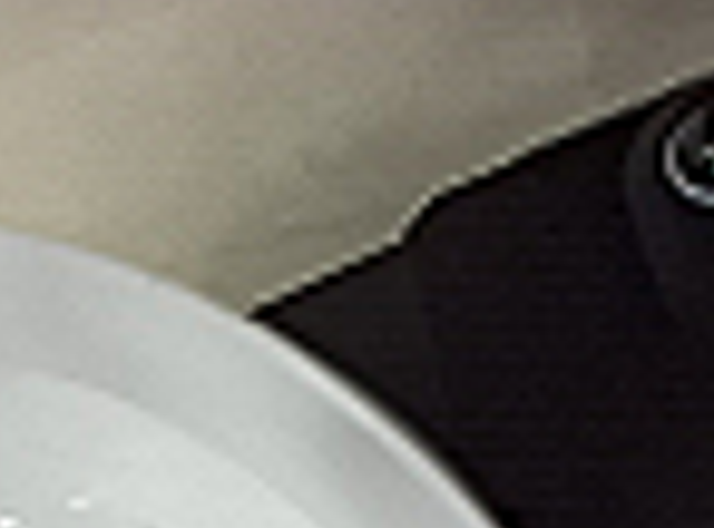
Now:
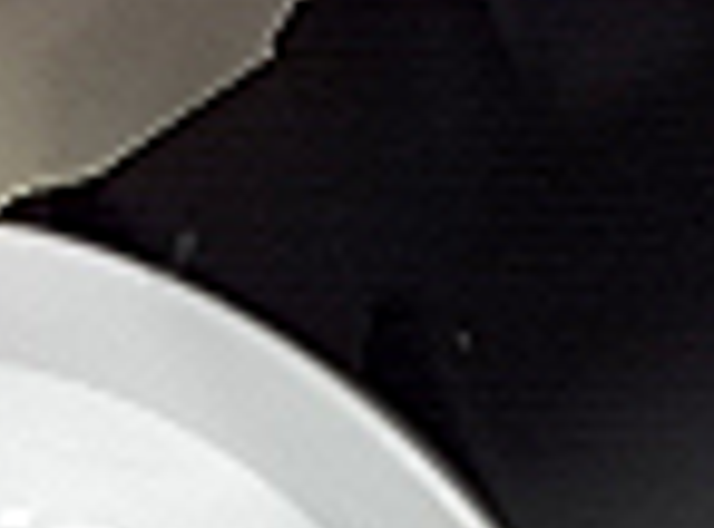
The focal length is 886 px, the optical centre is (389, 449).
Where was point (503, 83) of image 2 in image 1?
[644, 301]
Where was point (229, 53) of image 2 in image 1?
[337, 233]
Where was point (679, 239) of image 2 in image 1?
out of view
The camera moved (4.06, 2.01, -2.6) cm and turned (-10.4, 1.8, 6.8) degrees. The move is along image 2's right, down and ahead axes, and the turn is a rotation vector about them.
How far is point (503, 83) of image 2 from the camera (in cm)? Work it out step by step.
In image 1: (644, 301)
Lens distortion: small
Corrected for the turn = (644, 301) rotated by (10.4, -1.8, -6.8) degrees = (597, 101)
Shift in x = 597 - 503 = 94 px
Pixels from centre = 597 - 389 = 208 px
Depth = (focal length * move right - pixels from centre * move ahead) / shift = (886 * 4.06 - 208 * (-2.6)) / 94 = (3597.16 - (-540.8)) / 94 = 4137.96 / 94 = 44.0 cm
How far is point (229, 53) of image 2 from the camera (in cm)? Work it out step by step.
In image 1: (337, 233)
Lens distortion: small
Corrected for the turn = (337, 233) rotated by (10.4, -1.8, -6.8) degrees = (268, 62)
Shift in x = 268 - 229 = 39 px
Pixels from centre = 268 - 389 = -121 px
Depth = (focal length * move right - pixels from centre * move ahead) / shift = (886 * 4.06 - (-121) * (-2.6)) / 39 = (3597.16 - 314.6) / 39 = 3282.56 / 39 = 84.2 cm
